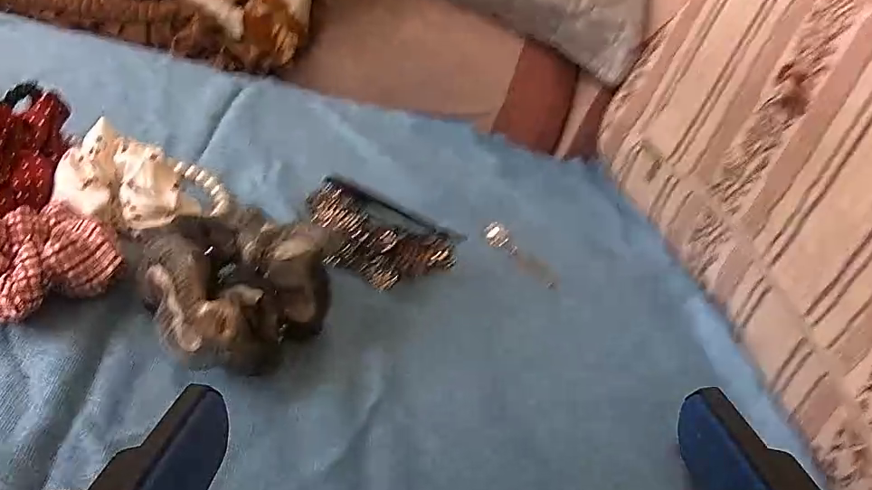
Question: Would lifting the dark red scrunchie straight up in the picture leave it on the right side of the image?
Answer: no

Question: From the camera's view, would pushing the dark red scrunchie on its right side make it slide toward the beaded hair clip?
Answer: no

